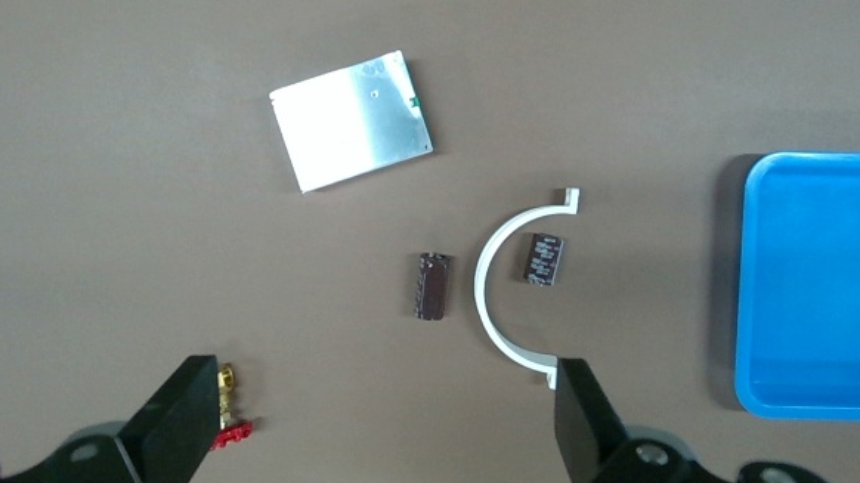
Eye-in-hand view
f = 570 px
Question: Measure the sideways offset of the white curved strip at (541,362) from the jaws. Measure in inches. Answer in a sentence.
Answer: The left-right offset of the white curved strip at (541,362) with respect to the end effector is 5.0in to the right.

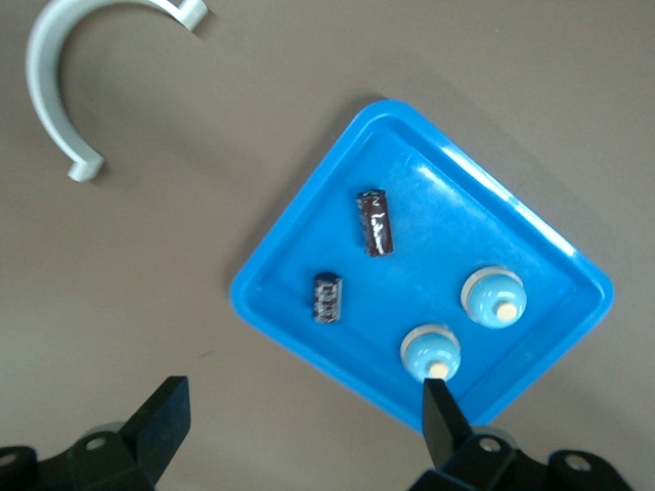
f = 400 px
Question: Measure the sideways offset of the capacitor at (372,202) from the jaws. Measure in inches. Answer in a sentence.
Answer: The left-right offset of the capacitor at (372,202) with respect to the end effector is 1.9in to the right.

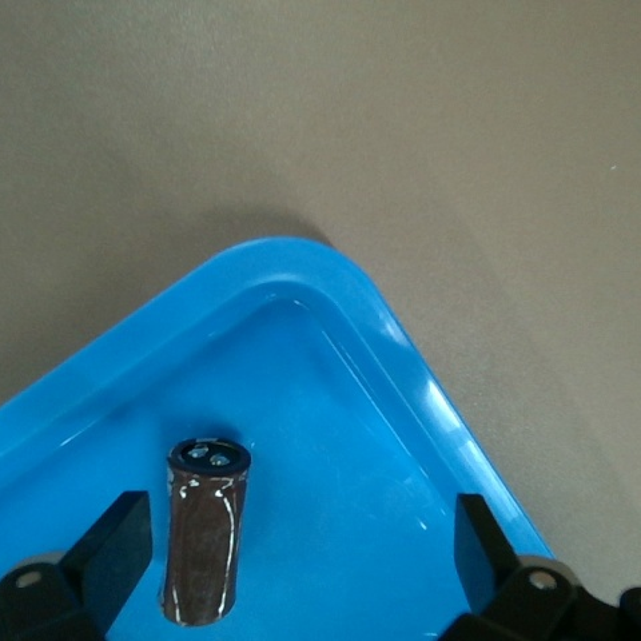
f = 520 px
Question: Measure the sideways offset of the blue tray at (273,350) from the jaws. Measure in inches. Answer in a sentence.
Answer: The left-right offset of the blue tray at (273,350) with respect to the end effector is 0.5in to the left.

